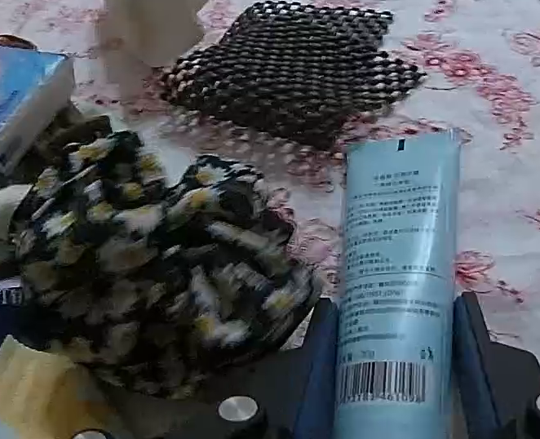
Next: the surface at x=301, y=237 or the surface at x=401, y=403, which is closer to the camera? That's the surface at x=401, y=403.
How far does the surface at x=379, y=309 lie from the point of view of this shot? Estimated at 10.6 cm.
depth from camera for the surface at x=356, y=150 Depth: 13.4 cm.
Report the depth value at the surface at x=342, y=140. Depth: 17.2 cm.
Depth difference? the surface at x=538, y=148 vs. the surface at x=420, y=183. Around 2.6 cm deeper.
